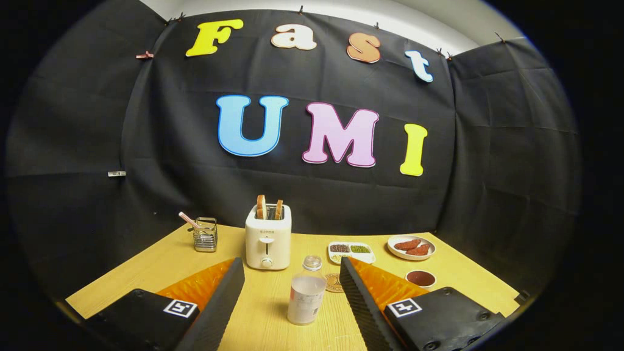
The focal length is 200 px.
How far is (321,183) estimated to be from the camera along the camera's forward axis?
2.883 feet

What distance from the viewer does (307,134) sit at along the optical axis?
2.809 ft

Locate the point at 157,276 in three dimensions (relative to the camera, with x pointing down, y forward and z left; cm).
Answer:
(28.1, 30.7, 36.4)

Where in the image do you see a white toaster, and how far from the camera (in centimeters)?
(268, 236), 45.7 centimeters

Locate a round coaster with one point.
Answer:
[334, 283]

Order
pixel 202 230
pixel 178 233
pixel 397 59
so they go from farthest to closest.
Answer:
pixel 397 59, pixel 178 233, pixel 202 230

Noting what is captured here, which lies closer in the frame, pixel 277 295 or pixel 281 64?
pixel 277 295

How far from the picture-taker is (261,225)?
0.461 m

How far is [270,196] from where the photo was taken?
0.845 m

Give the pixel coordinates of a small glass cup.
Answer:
(312, 263)

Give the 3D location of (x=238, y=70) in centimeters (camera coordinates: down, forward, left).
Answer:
(-57.8, 77.8, 33.7)

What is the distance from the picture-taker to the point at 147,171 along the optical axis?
0.713m

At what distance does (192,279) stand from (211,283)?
1.3 cm

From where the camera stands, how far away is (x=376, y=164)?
0.927 m

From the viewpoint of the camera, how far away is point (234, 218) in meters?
0.818

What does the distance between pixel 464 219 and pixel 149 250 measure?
1542mm

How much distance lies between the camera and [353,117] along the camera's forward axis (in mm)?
889

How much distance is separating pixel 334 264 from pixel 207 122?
0.820 m

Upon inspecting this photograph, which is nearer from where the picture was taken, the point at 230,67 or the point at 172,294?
the point at 172,294

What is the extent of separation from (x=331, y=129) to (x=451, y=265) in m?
0.817

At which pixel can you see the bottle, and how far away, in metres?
(305, 298), 0.257 metres
